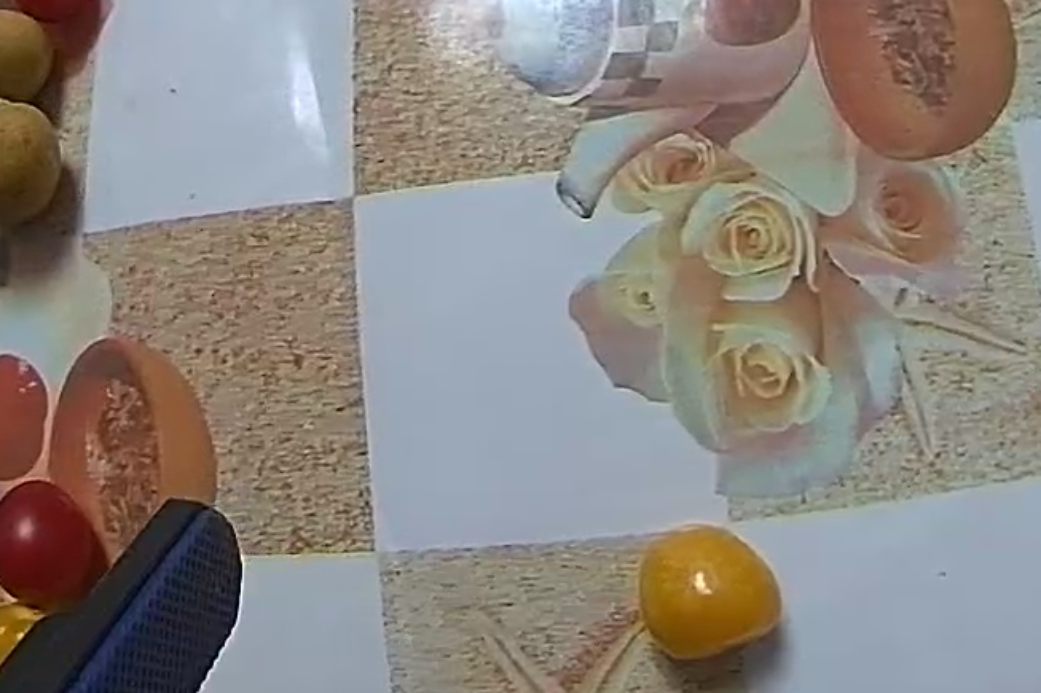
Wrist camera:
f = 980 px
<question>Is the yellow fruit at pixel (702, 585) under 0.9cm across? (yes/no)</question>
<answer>no</answer>
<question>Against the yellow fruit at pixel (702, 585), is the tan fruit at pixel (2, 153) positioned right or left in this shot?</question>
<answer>left</answer>
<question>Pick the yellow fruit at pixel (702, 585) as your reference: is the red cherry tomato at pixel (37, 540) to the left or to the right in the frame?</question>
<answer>left</answer>
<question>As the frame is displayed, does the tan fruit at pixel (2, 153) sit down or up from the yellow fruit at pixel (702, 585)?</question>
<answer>up</answer>
